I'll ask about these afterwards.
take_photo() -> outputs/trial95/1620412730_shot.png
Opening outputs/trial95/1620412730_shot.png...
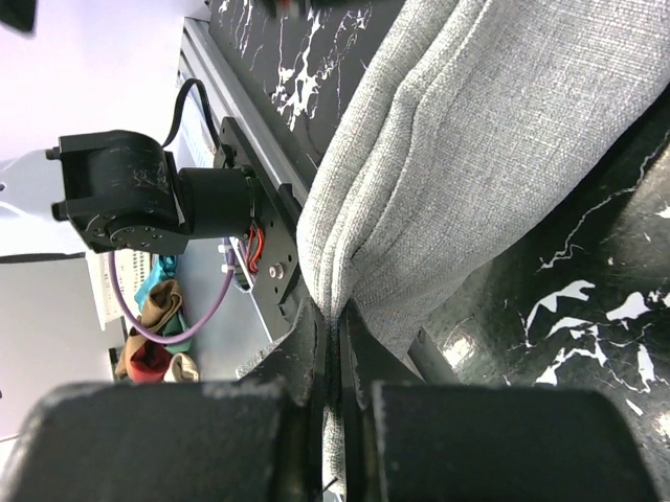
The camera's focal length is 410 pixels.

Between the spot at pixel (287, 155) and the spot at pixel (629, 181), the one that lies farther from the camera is the spot at pixel (287, 155).
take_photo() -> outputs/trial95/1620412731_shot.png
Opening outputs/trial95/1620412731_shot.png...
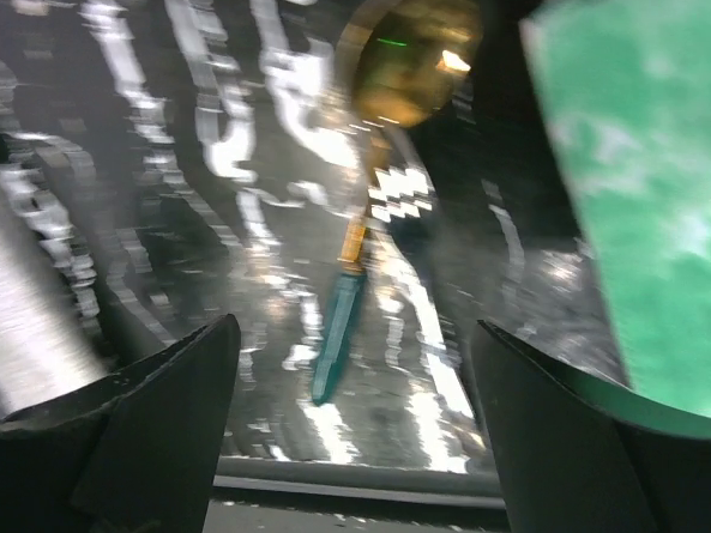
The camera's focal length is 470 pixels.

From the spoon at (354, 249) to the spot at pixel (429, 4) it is 9.5 cm.
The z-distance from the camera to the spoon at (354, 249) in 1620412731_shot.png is 19.6 cm.
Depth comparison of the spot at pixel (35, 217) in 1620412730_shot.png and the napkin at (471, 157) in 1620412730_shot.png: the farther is the spot at pixel (35, 217) in 1620412730_shot.png.
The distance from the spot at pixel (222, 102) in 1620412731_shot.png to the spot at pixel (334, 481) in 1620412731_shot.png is 21.8 cm.
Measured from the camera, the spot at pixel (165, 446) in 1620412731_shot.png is 9.4 cm away.
